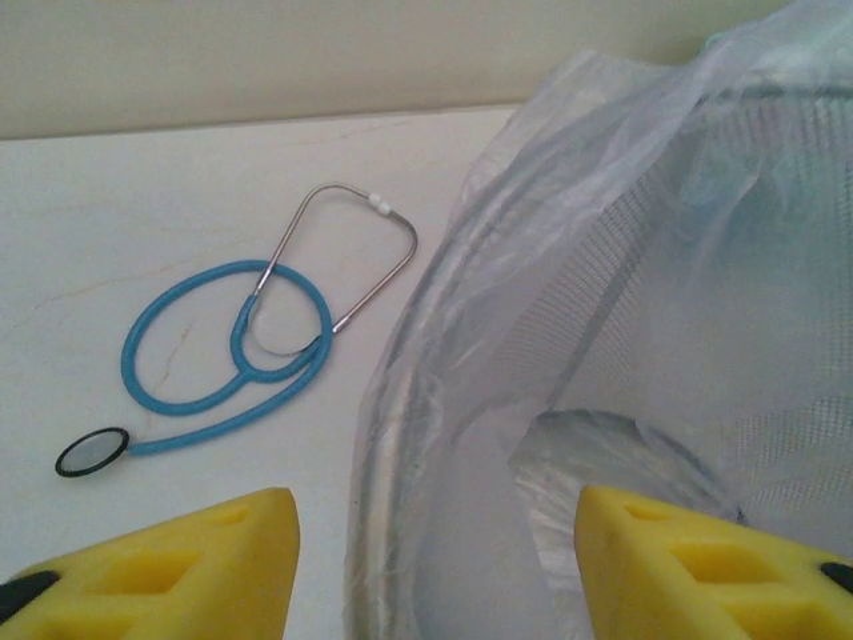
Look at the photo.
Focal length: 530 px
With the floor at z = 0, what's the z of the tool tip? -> About 28.1 cm
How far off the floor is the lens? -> About 38.0 cm
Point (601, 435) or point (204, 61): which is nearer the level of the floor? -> Point (601, 435)
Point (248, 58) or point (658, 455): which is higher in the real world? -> Point (248, 58)
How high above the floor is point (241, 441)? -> About 0.0 cm
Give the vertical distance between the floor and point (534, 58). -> About 3.6 cm
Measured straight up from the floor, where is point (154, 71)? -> About 4.8 cm
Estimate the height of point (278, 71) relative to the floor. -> About 3.9 cm
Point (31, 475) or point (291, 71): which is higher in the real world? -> Point (291, 71)
